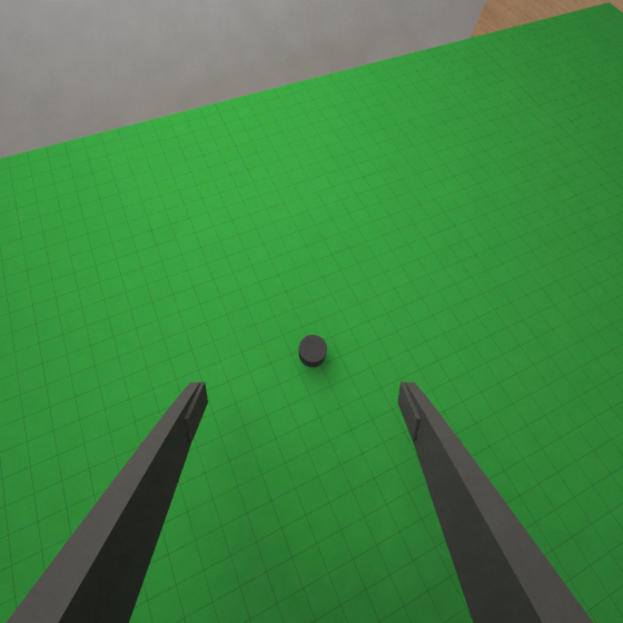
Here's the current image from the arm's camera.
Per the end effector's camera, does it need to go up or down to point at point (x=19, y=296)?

Up

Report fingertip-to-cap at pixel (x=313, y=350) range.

Approximately 5.2 cm

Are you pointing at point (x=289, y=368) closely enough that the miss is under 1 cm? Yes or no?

No

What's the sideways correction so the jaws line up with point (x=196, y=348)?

8.1 cm left

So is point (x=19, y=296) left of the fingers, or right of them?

Left

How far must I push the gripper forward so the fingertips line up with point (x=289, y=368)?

Approximately 5.6 cm

